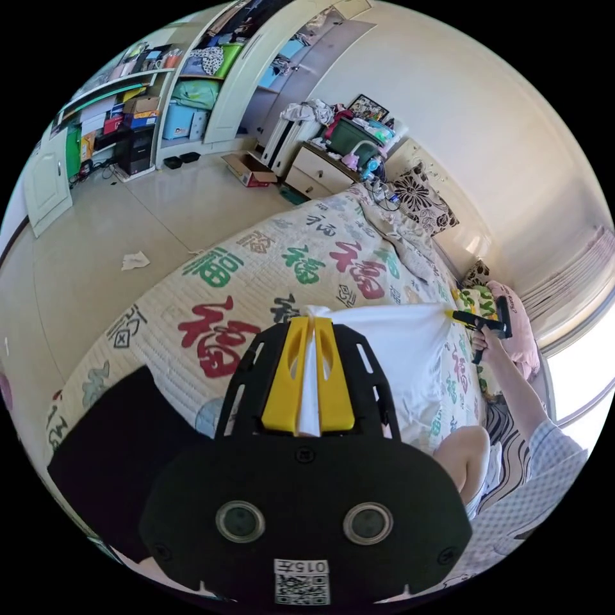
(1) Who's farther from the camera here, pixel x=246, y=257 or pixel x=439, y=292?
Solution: Farther: pixel x=439, y=292
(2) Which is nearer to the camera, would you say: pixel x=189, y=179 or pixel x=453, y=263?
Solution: Closer: pixel x=189, y=179
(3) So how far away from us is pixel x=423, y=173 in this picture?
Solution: 898 millimetres, roughly.
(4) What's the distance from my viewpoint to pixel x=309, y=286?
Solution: Pixel x=309, y=286 sits about 342 millimetres away.
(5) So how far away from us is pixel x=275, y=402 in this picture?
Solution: Roughly 67 millimetres.
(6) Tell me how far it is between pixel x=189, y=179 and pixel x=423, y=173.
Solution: I get 1633 millimetres.
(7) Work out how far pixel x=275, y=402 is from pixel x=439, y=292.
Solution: 1011 millimetres or so.
